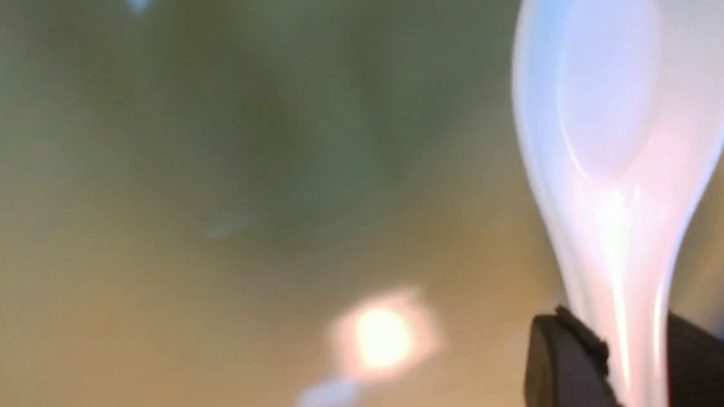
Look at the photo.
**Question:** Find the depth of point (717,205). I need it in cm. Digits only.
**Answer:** 24.9

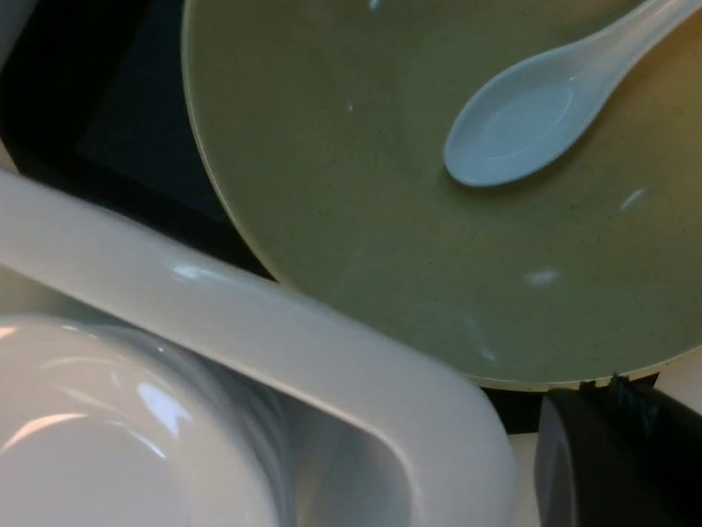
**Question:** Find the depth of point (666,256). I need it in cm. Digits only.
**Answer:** 23.1

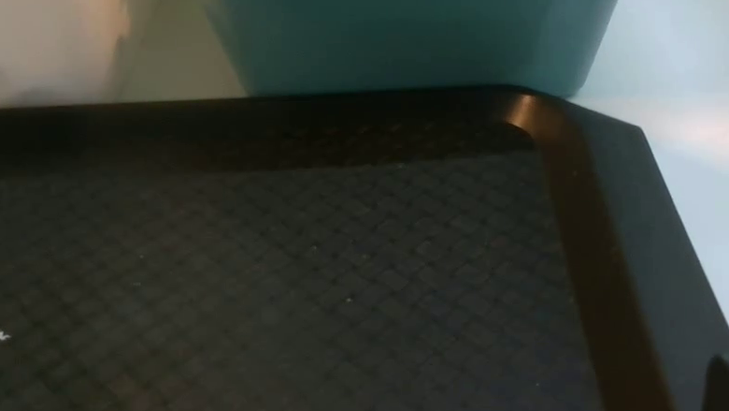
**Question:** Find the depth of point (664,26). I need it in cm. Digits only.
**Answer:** 48.4

